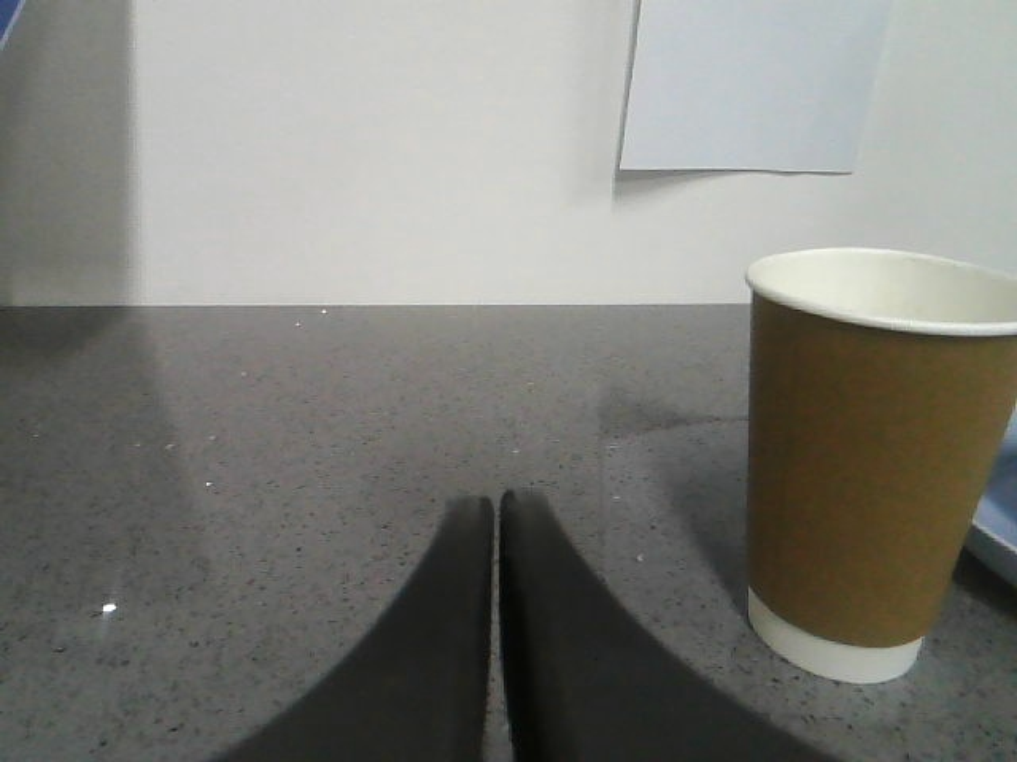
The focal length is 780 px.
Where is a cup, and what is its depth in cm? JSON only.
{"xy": [871, 461], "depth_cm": 23.1}
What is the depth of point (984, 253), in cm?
68.6
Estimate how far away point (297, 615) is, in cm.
28.7
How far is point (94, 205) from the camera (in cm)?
62.2
